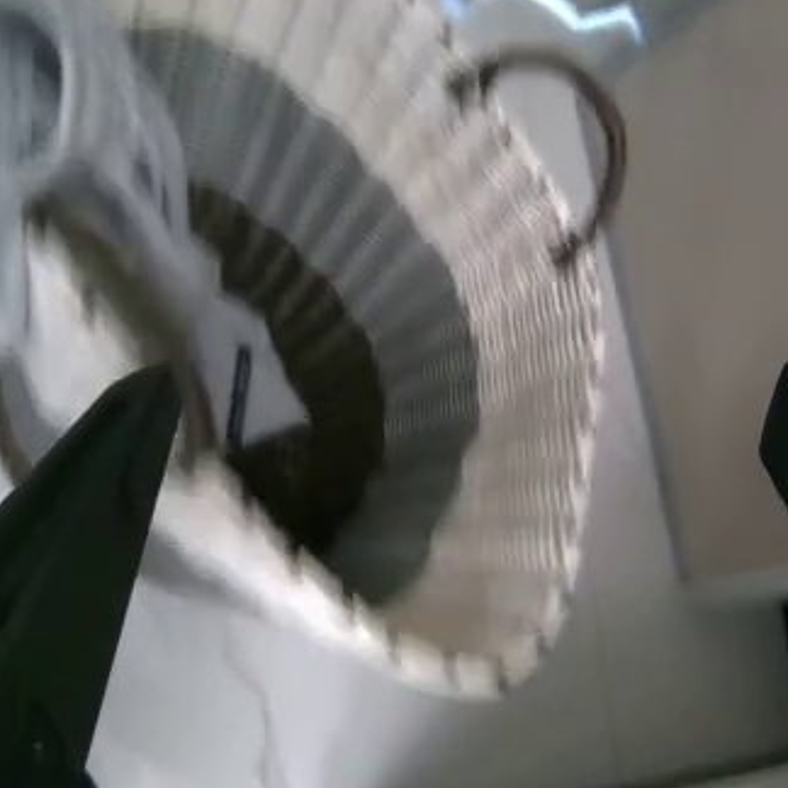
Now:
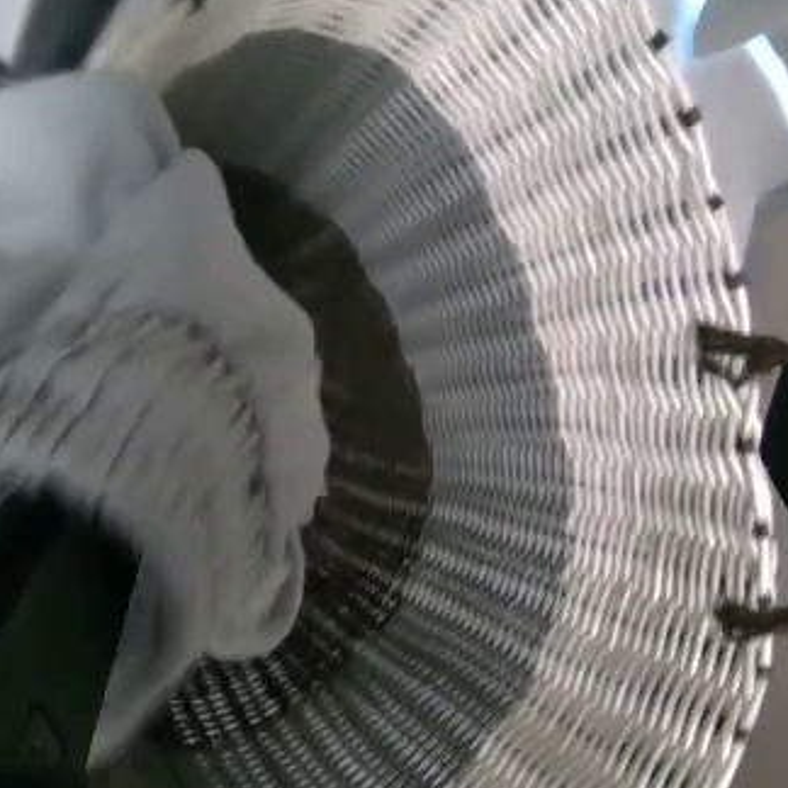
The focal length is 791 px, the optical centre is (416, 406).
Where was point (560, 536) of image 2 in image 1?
[460, 310]
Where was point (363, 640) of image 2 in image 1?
[372, 485]
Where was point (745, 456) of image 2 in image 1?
[510, 144]
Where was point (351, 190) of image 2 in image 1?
[216, 152]
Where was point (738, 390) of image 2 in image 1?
[485, 108]
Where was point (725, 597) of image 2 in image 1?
[553, 253]
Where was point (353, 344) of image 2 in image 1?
[275, 279]
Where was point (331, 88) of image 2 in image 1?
[164, 71]
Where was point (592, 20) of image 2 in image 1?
out of view
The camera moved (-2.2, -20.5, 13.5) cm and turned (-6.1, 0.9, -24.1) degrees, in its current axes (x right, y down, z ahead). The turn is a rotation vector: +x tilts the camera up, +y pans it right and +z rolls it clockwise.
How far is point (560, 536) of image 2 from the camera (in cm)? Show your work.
Match in image 1: (460, 310)
Lens distortion: small
With the camera's turn undone = (460, 310) rotated by (6.1, -0.9, 24.1) degrees = (502, 250)
Shift in y = 250 − 536 = -286 px
Pixels from centre = 250 − 406 = -156 px
Depth = (focal length × move down − pixels from centre × move ahead) / shift = (791 × (-20.5) − (-156) × 13.5) / (-286) = (-16215.5 − (-2106)) / (-286) = -14109.5 / (-286) = 49.3 cm
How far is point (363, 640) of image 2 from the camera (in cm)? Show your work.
Match in image 1: (372, 485)
Lens distortion: small
With the camera's turn undone = (372, 485) rotated by (6.1, -0.9, 24.1) degrees = (349, 376)
Shift in y = 376 − 640 = -264 px
Pixels from centre = 376 − 406 = -30 px
Depth = (focal length × move down − pixels from centre × move ahead) / shift = (791 × (-20.5) − (-30) × 13.5) / (-264) = (-16215.5 − (-405)) / (-264) = -15810.5 / (-264) = 59.9 cm
